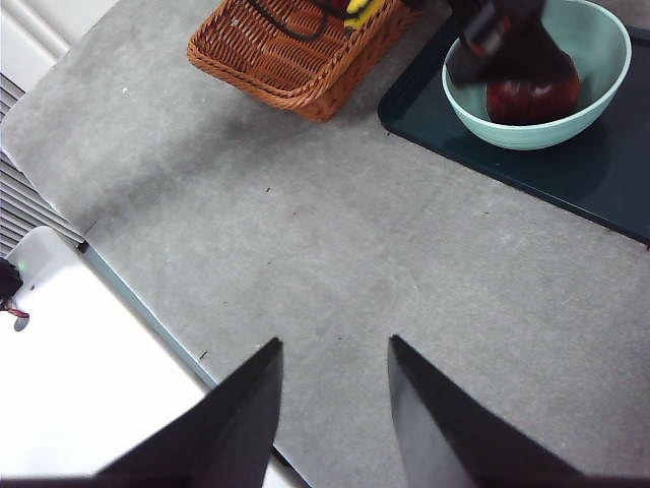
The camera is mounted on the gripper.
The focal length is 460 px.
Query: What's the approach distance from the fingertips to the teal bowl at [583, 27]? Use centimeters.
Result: 25.7 centimeters.
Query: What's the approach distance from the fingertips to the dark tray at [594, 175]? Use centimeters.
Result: 21.4 centimeters.
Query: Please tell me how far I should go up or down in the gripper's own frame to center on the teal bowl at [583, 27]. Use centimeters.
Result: Up by 9.6 centimeters.
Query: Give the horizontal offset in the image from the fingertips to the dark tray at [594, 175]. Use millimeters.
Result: Right by 183 millimeters.
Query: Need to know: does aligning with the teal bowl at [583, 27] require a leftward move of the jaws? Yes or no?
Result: No.
